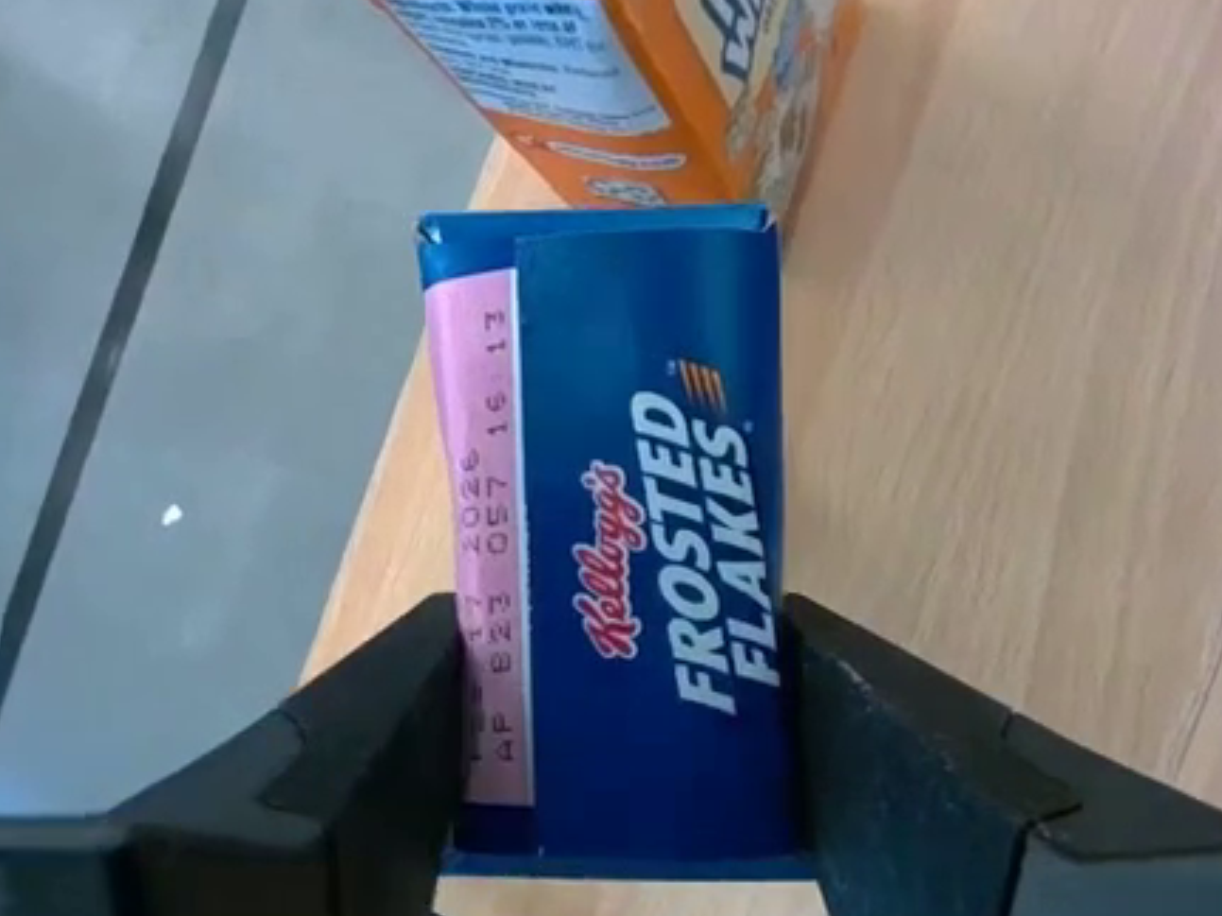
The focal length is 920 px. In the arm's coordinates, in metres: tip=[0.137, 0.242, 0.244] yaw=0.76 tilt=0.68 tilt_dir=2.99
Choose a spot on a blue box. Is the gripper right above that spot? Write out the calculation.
Blue box: pixel (625, 531)
Where the gripper would land: (629, 639)
Error right in the image ≈ 0.006 m
Error up in the image ≈ 0.011 m
Image right, in the arm's axes = (cos(yaw), sin(yaw)) = (cos(0.76), sin(0.76)) = (0.725, 0.689)
Image up, in the arm's axes = (-sin(yaw), cos(yaw)) = (-0.689, 0.725)
Move = error right × image right + error up × image up = 0.006 × (0.725, 0.689) + 0.011 × (-0.689, 0.725) = (-0.003, 0.012) m
Target = tip + move = (0.137, 0.242) + (-0.003, 0.012) = (0.134, 0.254) m
Length of the move = √((-0.003)² + 0.012²) = 0.012 m
Lined up (within 0.02 m)? 0.012 < 0.02, so yes
